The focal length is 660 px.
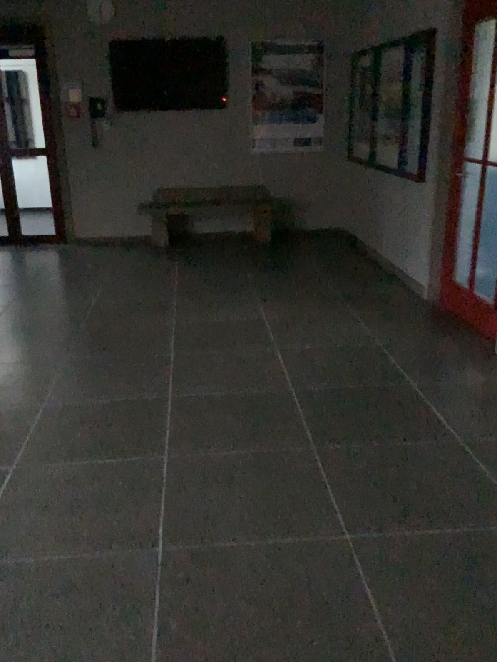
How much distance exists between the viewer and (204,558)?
232cm

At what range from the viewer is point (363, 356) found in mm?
4116

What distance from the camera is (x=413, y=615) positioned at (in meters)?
2.04

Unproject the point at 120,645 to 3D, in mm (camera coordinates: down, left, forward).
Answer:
(938, 382, 1947)

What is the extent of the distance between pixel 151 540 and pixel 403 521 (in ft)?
3.12

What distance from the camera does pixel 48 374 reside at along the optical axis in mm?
3970

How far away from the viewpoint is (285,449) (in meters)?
3.05

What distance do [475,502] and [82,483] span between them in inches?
63.5

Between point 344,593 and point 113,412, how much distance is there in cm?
173

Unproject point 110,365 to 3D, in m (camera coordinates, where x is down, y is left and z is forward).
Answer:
(0.22, 0.85, 4.09)

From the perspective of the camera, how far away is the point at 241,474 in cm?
285

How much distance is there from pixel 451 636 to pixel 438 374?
205cm

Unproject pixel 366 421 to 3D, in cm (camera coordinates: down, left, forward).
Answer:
(45, -59, 329)

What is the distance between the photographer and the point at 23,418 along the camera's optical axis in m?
3.42

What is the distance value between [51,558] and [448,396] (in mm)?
2196

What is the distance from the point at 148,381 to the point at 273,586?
1.88 meters

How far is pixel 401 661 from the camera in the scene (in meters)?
1.87

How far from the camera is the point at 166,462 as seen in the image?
2.97 meters
